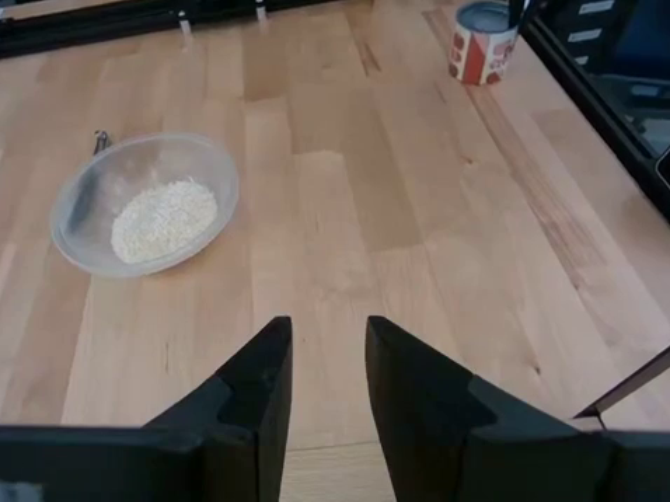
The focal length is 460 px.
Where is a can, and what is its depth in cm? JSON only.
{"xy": [484, 39], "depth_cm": 44.7}
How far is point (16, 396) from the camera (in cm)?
33.3
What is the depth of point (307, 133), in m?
0.469
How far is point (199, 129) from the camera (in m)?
0.497
